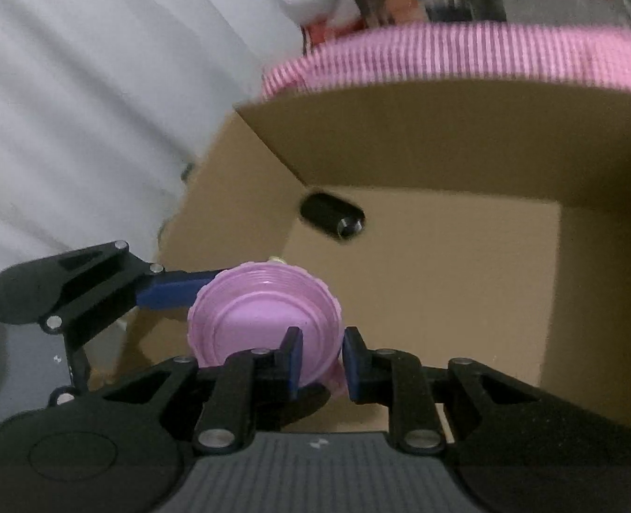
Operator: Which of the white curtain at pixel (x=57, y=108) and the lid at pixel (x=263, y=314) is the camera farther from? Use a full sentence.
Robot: Between the white curtain at pixel (x=57, y=108) and the lid at pixel (x=263, y=314), the one lying at greater depth is the white curtain.
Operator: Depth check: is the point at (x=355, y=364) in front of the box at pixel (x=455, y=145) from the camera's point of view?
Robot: yes
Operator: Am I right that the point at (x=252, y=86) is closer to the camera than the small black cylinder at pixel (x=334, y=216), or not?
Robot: no
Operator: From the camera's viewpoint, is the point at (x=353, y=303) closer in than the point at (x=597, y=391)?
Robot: no
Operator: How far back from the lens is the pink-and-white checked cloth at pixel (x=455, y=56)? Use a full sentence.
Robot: The pink-and-white checked cloth at pixel (x=455, y=56) lies at roughly 31 cm from the camera.
